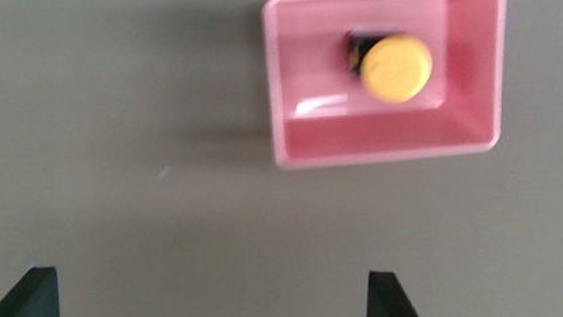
Prompt: To slide the yellow button located at column 399, row 64 to the nearest side edge of the photo, which way should it move, left or right?
Response: Right.

Prompt: To grab the yellow button located at column 399, row 64, should the gripper move toward the right or left side of the image?
Response: Right.

